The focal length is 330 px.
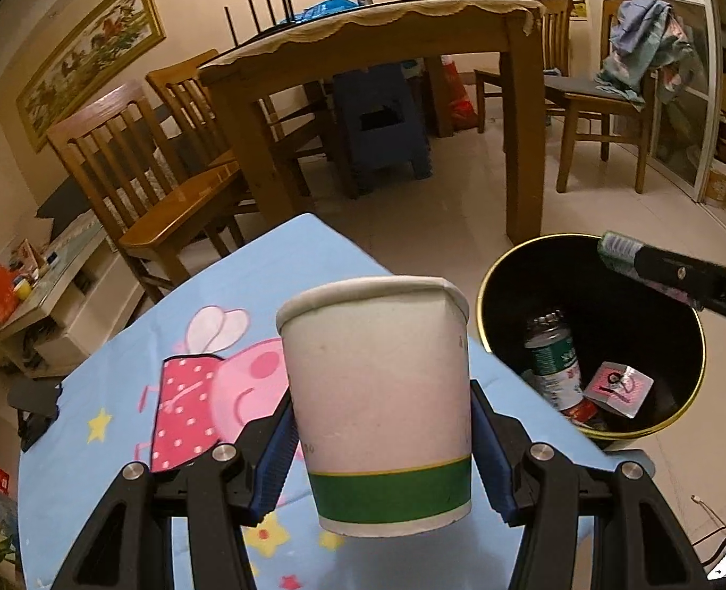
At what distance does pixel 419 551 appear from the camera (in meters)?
0.13

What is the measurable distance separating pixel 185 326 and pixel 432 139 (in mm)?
1941

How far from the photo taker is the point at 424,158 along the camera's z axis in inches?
55.46

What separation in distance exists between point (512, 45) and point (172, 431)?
93.5cm

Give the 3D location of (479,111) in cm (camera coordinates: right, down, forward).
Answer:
(70.3, -115.5, 171.2)

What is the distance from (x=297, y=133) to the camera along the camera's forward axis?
1066 millimetres

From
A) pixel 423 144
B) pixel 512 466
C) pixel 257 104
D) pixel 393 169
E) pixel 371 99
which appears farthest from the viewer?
pixel 393 169

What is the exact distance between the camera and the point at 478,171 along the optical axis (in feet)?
4.66

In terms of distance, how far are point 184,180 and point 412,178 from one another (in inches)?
40.40

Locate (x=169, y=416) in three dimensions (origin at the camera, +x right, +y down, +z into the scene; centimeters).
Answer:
(-17.9, 10.8, 24.5)

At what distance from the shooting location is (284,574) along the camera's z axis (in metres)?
0.13

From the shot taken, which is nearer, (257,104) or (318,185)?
(257,104)

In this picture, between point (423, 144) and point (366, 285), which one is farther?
point (423, 144)

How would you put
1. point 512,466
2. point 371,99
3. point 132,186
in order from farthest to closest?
1. point 371,99
2. point 132,186
3. point 512,466

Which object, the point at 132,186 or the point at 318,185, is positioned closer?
the point at 132,186

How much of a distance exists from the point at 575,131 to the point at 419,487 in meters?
1.35

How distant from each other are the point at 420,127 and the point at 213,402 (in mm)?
1418

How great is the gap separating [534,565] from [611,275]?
1.286 ft

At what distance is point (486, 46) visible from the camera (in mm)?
568

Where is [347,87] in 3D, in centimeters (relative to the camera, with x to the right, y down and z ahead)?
(-7.4, -86.9, 117.2)

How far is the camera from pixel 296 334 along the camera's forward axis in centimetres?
9.2

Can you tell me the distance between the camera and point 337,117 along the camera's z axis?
126.9 cm

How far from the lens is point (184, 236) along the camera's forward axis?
0.75 metres
